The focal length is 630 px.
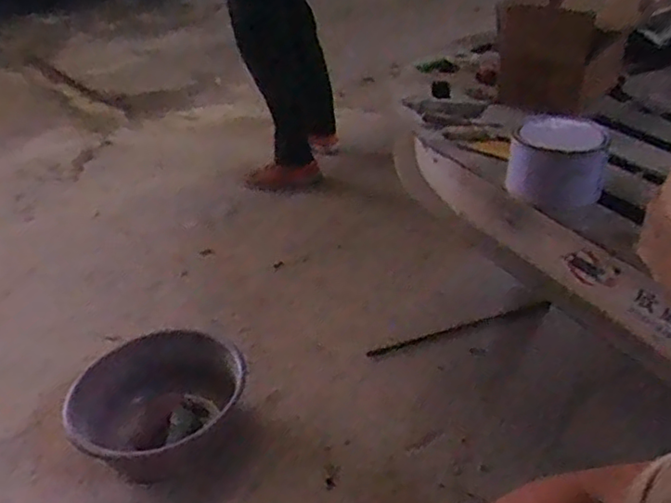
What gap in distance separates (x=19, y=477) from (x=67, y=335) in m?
0.426

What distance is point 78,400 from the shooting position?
1.361 metres

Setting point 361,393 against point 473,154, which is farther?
point 361,393

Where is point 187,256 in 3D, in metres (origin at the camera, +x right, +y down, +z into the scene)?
(-0.456, 0.016, 1.938)

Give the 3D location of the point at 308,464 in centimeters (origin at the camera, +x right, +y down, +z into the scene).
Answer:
(-5.2, 41.4, 122.1)

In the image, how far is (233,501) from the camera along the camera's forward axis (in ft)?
3.813

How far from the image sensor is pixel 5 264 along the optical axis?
1905 millimetres

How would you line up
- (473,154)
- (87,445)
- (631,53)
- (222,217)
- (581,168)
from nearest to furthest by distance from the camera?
(581,168) → (473,154) → (87,445) → (631,53) → (222,217)

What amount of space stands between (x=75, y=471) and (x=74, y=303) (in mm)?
576

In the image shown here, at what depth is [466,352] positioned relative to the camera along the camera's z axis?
58.73 inches

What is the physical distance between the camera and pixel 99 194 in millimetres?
2221

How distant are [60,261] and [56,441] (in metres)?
0.693

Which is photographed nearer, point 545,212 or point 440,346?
point 545,212

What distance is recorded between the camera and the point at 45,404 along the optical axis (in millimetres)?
1472

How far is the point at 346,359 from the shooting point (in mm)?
1488

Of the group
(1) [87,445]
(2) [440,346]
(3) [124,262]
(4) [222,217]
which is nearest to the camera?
(1) [87,445]

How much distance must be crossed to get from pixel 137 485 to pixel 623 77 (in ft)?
4.444

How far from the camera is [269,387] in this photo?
4.669ft

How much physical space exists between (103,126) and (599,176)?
92.77 inches

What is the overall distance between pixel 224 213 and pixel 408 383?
1.038 m

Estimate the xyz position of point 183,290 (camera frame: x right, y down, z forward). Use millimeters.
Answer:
(-427, 108, 1770)

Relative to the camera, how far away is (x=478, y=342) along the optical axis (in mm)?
1537

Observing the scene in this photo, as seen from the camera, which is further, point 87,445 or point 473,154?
point 87,445
